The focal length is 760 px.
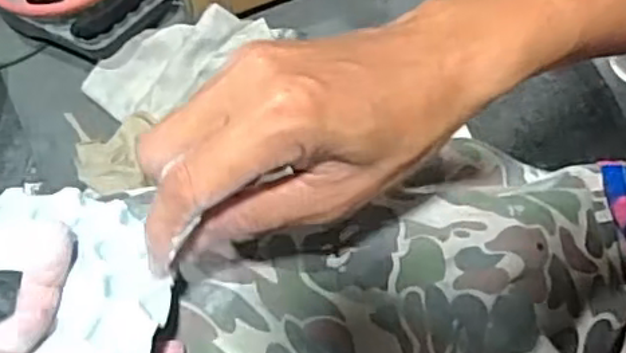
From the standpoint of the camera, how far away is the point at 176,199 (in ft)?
0.937

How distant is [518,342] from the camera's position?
1.280 ft

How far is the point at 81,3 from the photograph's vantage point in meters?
0.827

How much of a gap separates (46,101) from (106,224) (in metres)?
0.588

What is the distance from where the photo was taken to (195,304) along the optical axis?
0.340 meters

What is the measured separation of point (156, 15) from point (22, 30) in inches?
6.85

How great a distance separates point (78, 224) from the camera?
352mm

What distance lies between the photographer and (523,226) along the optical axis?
39.5cm

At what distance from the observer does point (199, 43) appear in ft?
2.679

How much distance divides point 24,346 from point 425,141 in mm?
175

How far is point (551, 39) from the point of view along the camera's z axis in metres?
0.334

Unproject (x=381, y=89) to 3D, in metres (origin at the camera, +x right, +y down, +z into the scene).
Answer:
(0.026, -0.034, 0.297)

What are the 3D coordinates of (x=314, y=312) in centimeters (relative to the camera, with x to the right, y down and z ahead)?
(0.0, 6.2, 35.7)

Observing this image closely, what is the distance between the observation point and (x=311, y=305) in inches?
14.11

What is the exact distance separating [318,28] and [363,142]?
0.626 metres

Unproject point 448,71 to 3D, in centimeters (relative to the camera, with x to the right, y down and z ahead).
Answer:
(5.5, -4.3, 31.2)

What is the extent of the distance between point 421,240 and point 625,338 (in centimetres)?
12.4

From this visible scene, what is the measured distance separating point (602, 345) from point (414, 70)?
19.4 centimetres
